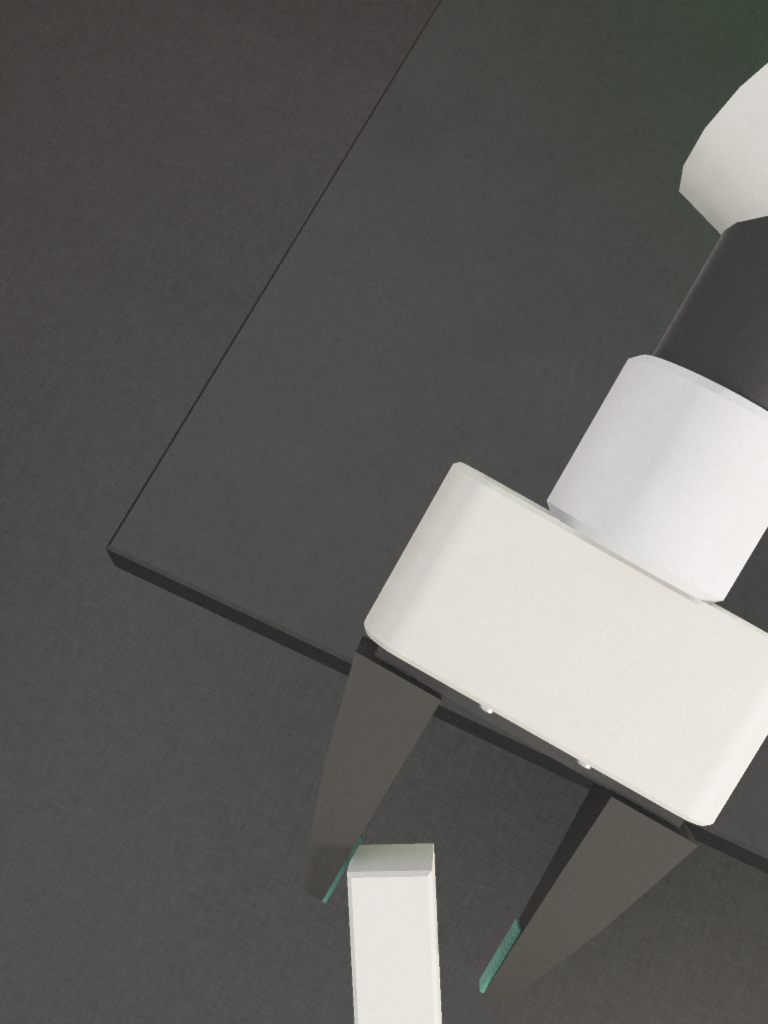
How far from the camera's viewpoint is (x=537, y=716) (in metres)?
0.351

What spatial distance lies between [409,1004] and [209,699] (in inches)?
38.15

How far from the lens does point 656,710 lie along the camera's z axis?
0.349 meters

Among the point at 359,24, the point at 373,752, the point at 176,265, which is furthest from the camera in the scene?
the point at 359,24

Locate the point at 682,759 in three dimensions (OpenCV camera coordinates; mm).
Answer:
(89, 74, 349)

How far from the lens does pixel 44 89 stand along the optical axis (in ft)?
5.386

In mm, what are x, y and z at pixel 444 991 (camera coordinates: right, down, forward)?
(62, 492, 1203)

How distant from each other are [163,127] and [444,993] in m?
1.167

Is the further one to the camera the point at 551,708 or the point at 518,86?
the point at 518,86

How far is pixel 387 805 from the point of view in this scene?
127.4 cm

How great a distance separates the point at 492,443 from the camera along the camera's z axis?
60.3 centimetres

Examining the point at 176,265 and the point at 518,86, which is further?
the point at 176,265

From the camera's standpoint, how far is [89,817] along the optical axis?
1262 mm

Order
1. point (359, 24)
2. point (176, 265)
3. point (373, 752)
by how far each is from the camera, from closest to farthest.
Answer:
1. point (373, 752)
2. point (176, 265)
3. point (359, 24)

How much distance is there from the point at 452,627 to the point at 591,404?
29.1 cm

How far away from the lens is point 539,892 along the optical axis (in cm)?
37.7

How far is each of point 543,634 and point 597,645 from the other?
1.6 centimetres

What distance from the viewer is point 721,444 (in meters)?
0.331

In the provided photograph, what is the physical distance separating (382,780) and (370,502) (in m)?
0.238

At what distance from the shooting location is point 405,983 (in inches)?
14.49

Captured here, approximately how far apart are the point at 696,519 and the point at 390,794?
3.270 ft

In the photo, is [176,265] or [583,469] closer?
[583,469]

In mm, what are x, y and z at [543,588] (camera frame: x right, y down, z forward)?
(47, 23, 348)
